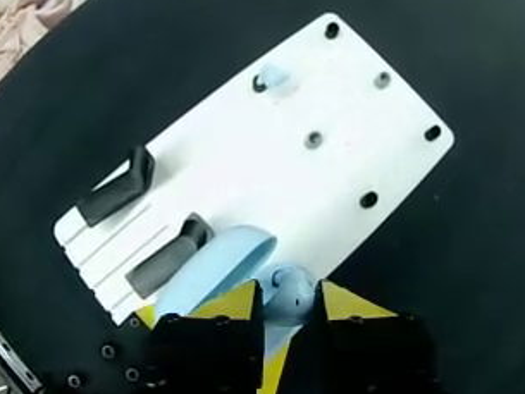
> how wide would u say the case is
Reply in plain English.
The case is roughly 0.6 inches across.
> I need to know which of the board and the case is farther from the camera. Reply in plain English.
Between the board and the case, the more distant from the lens is the board.
